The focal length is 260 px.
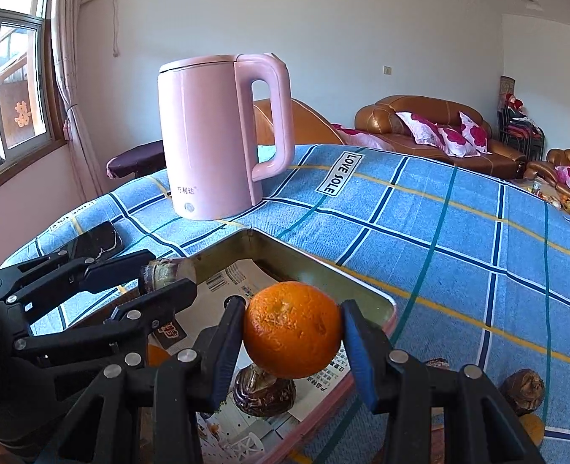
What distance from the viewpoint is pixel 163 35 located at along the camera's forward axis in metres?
1.47

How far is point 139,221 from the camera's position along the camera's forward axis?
33.4cm

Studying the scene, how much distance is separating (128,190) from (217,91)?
232 millimetres

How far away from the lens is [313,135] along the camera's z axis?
3.360ft

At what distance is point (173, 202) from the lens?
1.172 ft

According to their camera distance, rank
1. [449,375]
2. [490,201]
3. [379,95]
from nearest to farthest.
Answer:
[449,375]
[490,201]
[379,95]

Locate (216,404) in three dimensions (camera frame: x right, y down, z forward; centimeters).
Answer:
(-2.0, 4.8, 6.0)

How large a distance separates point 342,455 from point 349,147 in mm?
401

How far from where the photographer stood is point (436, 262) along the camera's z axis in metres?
0.23

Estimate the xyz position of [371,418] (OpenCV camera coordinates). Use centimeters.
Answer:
(5.2, 11.3, 12.1)

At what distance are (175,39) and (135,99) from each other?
1.929 feet

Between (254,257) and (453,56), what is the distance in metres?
3.58

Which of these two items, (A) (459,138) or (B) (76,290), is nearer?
(B) (76,290)

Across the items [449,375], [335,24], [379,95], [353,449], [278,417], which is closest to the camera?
[449,375]

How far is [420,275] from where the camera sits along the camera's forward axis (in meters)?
0.22

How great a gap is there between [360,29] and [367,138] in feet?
5.05

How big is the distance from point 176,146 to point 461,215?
0.37m

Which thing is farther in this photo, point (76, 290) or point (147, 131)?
point (147, 131)

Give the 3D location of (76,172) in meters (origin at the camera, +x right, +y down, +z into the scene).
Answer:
(-1.572, -0.460, 1.442)

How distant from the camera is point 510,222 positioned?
0.23m

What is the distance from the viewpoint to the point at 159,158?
1539mm

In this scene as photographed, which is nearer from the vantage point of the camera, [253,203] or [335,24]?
[253,203]

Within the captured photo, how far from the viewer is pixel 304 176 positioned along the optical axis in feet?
1.26
